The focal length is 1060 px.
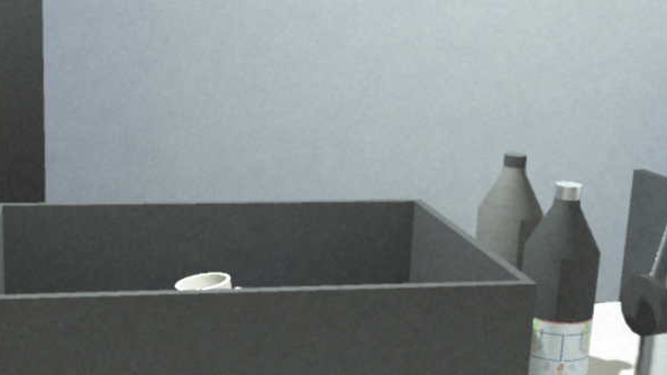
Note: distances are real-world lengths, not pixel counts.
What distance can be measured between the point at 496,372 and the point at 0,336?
535 mm

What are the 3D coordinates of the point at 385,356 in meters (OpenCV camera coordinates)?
(0.056, 0.183, 1.147)

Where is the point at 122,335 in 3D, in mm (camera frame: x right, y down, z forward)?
(-214, 150, 1070)

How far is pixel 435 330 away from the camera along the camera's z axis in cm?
115.5

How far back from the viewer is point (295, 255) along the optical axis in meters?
1.509

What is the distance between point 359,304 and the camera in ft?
3.696

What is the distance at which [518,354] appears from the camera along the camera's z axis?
3.892 ft

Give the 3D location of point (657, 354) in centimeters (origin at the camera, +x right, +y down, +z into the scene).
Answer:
(38.9, 20.1, 129.0)

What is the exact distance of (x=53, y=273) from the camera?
1.430m

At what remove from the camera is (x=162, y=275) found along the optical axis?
1.468 metres

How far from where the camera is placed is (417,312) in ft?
3.756

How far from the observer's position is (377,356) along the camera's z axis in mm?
1145

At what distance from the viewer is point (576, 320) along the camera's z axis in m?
1.248

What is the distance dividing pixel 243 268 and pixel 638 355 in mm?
541
